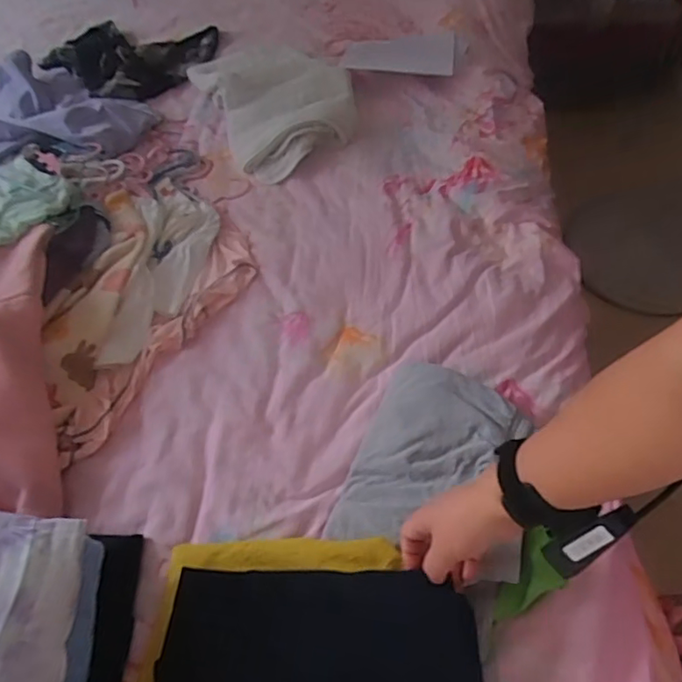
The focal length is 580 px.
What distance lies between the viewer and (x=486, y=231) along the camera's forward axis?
867 mm

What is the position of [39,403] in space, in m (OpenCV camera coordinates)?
(-0.359, 0.075, 0.687)

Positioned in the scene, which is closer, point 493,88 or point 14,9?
point 493,88

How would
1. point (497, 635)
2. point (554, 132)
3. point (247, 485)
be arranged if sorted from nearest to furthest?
point (497, 635) → point (247, 485) → point (554, 132)

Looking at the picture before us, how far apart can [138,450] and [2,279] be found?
0.295 m

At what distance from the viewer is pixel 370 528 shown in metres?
0.593

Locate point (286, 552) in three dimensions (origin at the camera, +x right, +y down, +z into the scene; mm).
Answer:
(-55, 212, 578)

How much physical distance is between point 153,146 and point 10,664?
827mm

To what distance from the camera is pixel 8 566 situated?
48.2 centimetres

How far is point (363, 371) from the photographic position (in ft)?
2.463

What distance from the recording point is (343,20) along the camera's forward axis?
3.900 ft

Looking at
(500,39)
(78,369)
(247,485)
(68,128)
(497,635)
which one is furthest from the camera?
(500,39)

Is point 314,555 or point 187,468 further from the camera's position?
point 187,468

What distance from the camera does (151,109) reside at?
1.037 meters

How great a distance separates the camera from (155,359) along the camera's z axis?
0.761 m

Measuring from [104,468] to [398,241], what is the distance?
50.4cm

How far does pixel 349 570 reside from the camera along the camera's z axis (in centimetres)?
55.6

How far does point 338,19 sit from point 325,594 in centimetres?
110.8

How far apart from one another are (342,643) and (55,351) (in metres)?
0.492

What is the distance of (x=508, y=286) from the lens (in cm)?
80.1

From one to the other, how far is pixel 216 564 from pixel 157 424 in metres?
0.197

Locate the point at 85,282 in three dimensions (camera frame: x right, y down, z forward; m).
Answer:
(-0.345, -0.079, 0.778)

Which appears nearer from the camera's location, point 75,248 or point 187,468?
point 187,468
